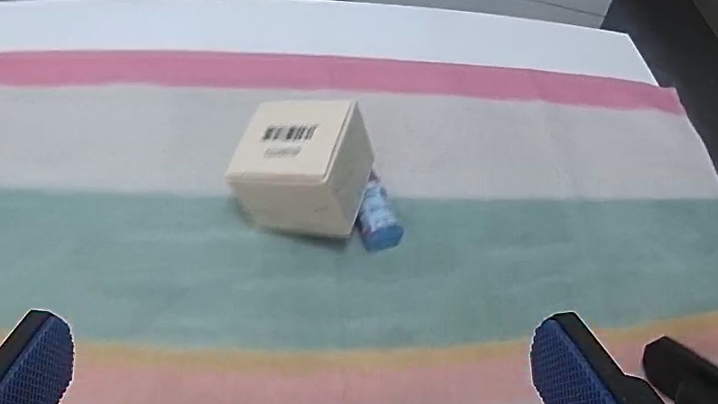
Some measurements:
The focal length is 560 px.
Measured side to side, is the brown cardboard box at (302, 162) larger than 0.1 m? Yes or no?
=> no
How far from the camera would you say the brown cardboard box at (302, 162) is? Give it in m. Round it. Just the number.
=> 0.24
